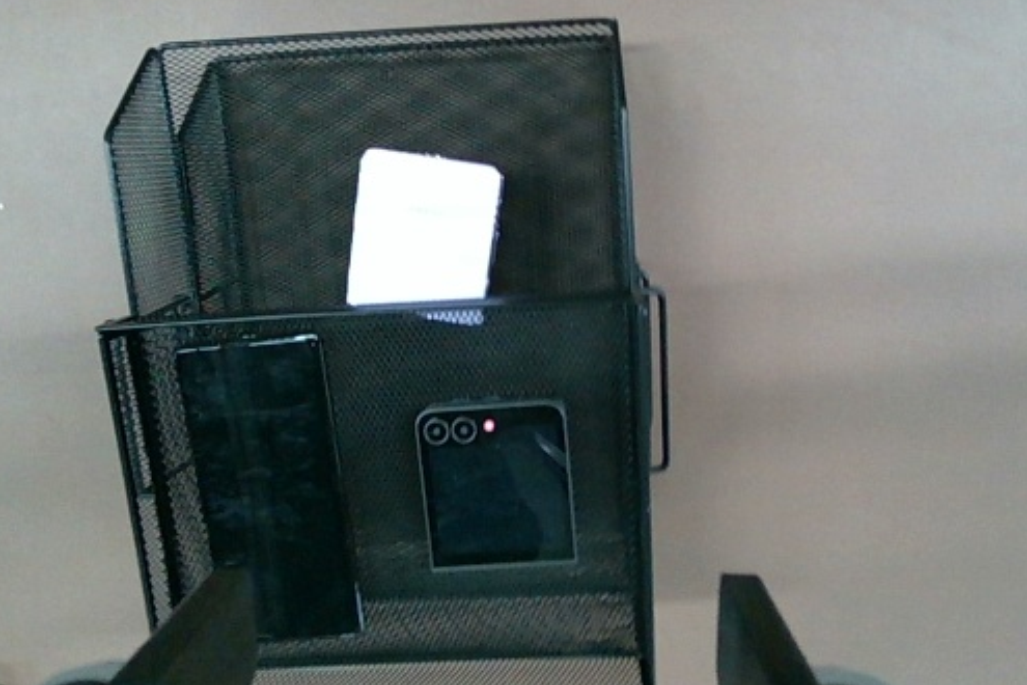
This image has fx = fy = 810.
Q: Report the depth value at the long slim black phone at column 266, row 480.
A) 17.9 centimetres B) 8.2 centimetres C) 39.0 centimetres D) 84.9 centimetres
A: C
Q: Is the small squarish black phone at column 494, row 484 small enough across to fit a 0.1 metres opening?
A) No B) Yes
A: B
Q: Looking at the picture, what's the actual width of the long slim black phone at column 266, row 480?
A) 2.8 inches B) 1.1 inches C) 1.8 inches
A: A
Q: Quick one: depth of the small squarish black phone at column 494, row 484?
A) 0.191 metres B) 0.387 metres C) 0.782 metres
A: B
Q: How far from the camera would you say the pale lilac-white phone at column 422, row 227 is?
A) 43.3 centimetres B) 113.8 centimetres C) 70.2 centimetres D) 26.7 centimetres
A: A
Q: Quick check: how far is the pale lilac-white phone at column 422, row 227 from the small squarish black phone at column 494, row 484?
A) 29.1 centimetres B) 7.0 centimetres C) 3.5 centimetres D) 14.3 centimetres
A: D
